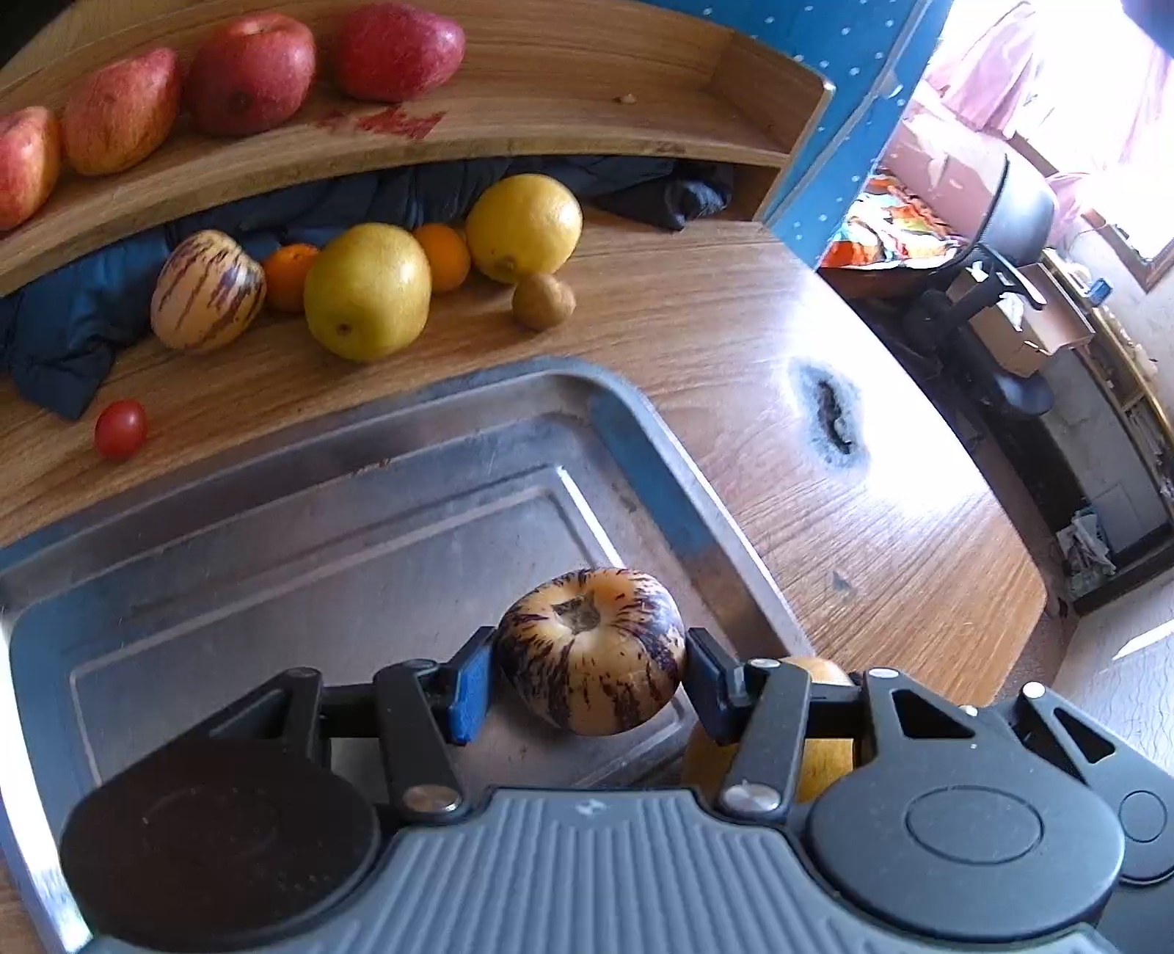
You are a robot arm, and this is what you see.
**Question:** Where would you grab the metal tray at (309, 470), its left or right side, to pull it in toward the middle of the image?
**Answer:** right

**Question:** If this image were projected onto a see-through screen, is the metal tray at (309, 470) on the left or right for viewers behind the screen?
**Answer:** right

